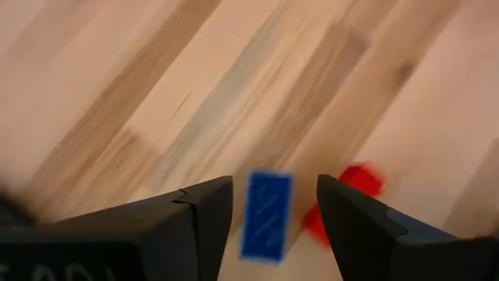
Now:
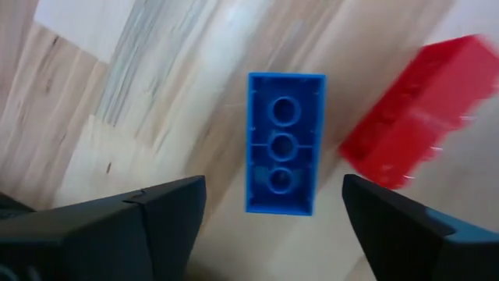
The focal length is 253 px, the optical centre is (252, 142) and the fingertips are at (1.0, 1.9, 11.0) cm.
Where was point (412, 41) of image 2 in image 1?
[344, 160]
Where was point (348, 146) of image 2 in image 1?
[307, 219]
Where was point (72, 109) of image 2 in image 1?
[130, 180]
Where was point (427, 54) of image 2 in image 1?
[347, 172]
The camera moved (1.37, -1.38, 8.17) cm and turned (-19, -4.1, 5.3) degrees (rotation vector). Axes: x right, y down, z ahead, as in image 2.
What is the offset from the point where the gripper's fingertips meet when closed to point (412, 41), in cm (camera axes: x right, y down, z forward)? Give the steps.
Same point in image 1: (344, 160)
Lens distortion: small
With the camera's turn undone = (344, 160) rotated by (19, 4.1, -5.3) degrees = (367, 64)
Disparity in x = 367 − 412 = -45 px
Pixels from centre = 367 − 252 = 115 px
Depth = (focal length × move right − pixels from centre × move ahead) ÷ disparity = (253 × 1.37 − 115 × 8.17) ÷ (-45) = (346.61 − 939.55) ÷ (-45) = -592.94 ÷ (-45) = 13.2 cm
Right of the camera = (x − centre x) × depth ÷ focal length = (412 − 252) × 13.2 ÷ 253 = 8.3 cm
Down from the camera = (y − centre y) × depth ÷ focal length = (41 − 142) × 13.2 ÷ 253 = -5.3 cm
From the fingertips = (right, down, depth) − fingertips = (8.3, -5.3, 13.2) − (1.0, 1.9, 11.0) = (7.3, -7.2, 2.2) cm
Between the fingers? no
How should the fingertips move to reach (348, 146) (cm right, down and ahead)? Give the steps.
Same point in image 1: (307, 219)
Lens distortion: small
With the camera's turn undone = (307, 219) rotated by (19, 4.1, -5.3) degrees = (327, 127)
Disparity in x = 327 − 348 = -21 px
Pixels from centre = 327 − 252 = 75 px
Depth = (focal length × move right − pixels from centre × move ahead) ÷ disparity = (253 × 1.37 − 75 × 8.17) ÷ (-21) = (346.61 − 612.75) ÷ (-21) = -266.14 ÷ (-21) = 12.7 cm
Right of the camera = (x − centre x) × depth ÷ focal length = (348 − 252) × 12.7 ÷ 253 = 4.8 cm
Down from the camera = (y − centre y) × depth ÷ focal length = (146 − 142) × 12.7 ÷ 253 = 0.2 cm
From the fingertips = (right, down, depth) − fingertips = (4.8, 0.2, 12.7) − (1.0, 1.9, 11.0) = (3.8, -1.7, 1.7) cm
Between the fingers? no
